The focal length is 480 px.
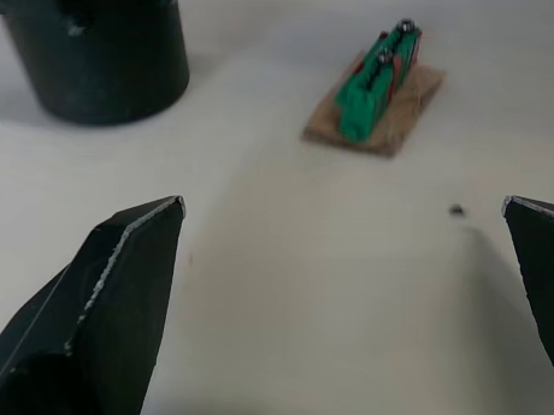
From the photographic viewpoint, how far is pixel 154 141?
0.439 feet

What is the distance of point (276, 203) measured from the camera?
116 millimetres

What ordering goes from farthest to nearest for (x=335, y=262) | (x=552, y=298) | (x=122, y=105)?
(x=122, y=105), (x=335, y=262), (x=552, y=298)

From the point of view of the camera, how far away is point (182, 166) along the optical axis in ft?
0.41

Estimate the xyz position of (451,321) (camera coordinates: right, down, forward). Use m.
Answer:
(0.035, 0.023, 0.094)

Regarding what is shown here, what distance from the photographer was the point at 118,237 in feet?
0.26

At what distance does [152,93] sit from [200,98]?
15 millimetres

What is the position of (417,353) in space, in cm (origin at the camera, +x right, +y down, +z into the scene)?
(2.7, 2.8, 9.0)

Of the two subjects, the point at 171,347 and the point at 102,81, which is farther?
the point at 102,81

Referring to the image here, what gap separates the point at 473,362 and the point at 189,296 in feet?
0.19

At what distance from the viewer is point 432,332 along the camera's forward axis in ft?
0.30

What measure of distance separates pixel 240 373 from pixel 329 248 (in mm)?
34

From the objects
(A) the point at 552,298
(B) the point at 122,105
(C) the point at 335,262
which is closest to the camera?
(A) the point at 552,298

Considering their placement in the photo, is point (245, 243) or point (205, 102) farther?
point (205, 102)

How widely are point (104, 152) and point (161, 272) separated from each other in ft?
0.17

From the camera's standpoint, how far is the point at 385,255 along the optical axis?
0.346ft

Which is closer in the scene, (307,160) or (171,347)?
(171,347)

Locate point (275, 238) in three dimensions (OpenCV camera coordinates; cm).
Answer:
(0.0, 0.7, 10.9)

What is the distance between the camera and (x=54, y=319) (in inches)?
2.55

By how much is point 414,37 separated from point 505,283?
8.1cm

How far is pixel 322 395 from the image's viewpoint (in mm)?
86

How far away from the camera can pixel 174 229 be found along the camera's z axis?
0.331 feet

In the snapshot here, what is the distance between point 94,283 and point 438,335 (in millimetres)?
64
